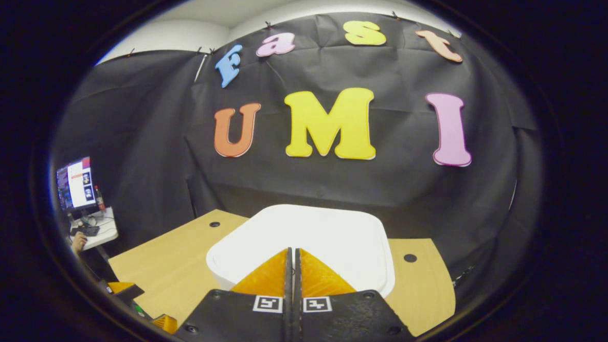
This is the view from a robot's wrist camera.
Of the point at x=206, y=113 and the point at x=358, y=193, the lower depth value goes to the point at x=358, y=193.
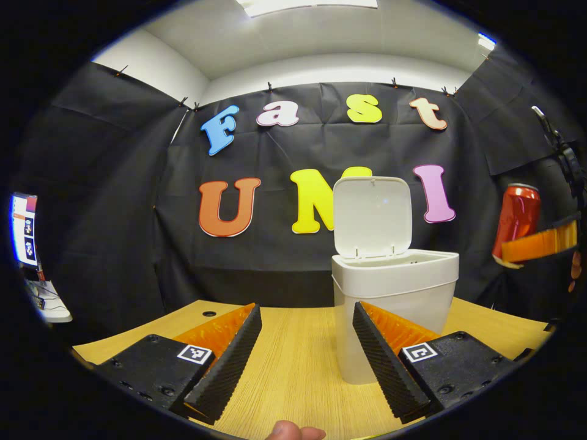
Of the point at x=145, y=234 and the point at x=347, y=278, the lower depth value goes to the point at x=347, y=278.
